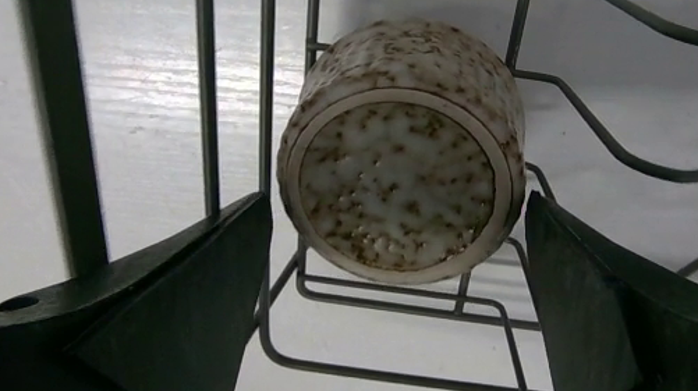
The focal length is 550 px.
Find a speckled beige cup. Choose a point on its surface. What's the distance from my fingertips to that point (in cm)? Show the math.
Where the fingertips would meet: at (394, 208), depth ≈ 14.9 cm
Speckled beige cup: at (401, 164), depth ≈ 13.7 cm
Forward = object depth − fingertip depth = 13.7 − 14.9 = -1.2 cm
Right of the fingertips ≈ 0.2 cm
Down from the fingertips ≈ -1.2 cm
Distance = √(forward² + right² + down²) = √((-1.2)² + 0.2² + (-1.2)²) = 1.7 cm
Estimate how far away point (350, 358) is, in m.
0.26
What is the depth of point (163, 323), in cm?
8.8
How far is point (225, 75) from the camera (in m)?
0.20
